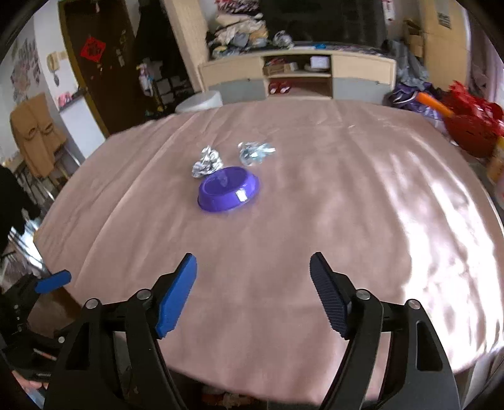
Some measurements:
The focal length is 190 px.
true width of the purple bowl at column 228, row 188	7 cm
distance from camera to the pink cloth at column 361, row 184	20 cm
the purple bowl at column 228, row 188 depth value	21 cm
